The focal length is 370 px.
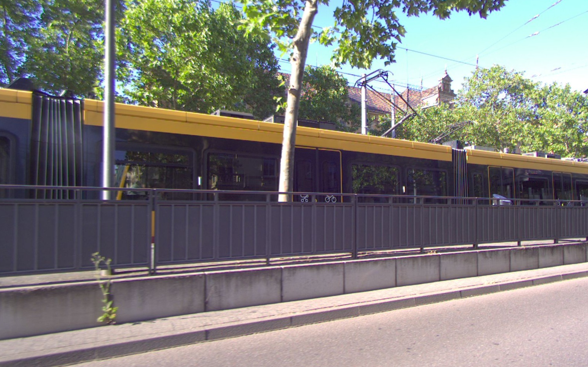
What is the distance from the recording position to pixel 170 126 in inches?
322

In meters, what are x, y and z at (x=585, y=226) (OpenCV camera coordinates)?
(7.36, 1.05, 8.90)

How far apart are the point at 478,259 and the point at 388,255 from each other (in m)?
2.23

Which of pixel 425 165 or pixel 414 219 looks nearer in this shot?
pixel 414 219

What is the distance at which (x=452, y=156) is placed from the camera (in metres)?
12.2

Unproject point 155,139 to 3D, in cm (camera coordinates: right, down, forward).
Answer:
(-287, -88, 805)

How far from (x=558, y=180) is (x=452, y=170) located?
7133mm

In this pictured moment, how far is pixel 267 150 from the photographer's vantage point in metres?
9.00

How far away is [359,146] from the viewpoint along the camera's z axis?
1041 centimetres

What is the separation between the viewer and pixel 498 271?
22.3 feet

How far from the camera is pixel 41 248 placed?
12.8 feet

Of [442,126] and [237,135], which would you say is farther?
[442,126]

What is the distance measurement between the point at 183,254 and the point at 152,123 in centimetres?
435

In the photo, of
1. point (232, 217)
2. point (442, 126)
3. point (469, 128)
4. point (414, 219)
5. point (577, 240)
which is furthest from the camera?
point (469, 128)

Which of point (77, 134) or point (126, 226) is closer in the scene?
point (126, 226)

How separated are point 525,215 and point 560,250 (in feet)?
4.32

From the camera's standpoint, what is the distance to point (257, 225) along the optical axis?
4994 millimetres

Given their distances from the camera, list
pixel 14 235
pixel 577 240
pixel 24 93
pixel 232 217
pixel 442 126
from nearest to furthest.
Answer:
pixel 14 235 < pixel 232 217 < pixel 24 93 < pixel 577 240 < pixel 442 126

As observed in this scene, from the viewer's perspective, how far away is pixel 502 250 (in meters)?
7.07

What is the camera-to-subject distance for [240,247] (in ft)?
16.0

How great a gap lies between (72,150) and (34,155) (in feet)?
2.05

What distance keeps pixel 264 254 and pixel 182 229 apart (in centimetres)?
112

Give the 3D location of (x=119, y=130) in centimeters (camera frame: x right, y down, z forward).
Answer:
(-343, -100, 766)
